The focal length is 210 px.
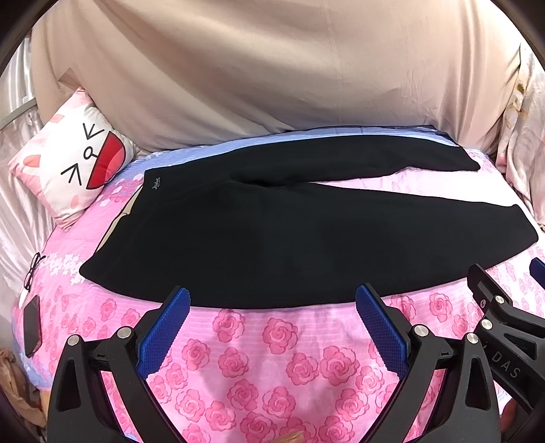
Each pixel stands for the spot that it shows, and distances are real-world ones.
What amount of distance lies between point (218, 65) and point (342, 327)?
0.496 metres

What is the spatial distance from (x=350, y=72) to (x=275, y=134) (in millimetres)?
257

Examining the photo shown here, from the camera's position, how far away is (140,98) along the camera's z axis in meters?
0.385

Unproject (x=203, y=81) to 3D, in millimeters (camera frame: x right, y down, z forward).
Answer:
(-159, -325, 367)

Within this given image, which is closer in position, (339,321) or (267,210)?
(339,321)

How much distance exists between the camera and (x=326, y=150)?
40.5cm

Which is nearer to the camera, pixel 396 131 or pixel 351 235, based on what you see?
pixel 351 235

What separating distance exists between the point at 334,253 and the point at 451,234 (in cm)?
19.6

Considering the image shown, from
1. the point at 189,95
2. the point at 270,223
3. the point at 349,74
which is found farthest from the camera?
the point at 189,95

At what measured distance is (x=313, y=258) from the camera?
24.5 cm

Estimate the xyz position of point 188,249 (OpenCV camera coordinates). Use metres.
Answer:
(-0.121, 0.033, 0.275)

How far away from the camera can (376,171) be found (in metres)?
0.358

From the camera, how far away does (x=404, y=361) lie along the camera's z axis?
0.054 meters

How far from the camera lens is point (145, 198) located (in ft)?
1.308

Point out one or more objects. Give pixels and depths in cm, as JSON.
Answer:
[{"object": "rose-print bed", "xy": [273, 358], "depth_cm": 16.6}]

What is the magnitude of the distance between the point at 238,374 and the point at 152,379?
98 mm

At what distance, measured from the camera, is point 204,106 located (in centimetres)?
42.9

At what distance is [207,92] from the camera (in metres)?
0.394
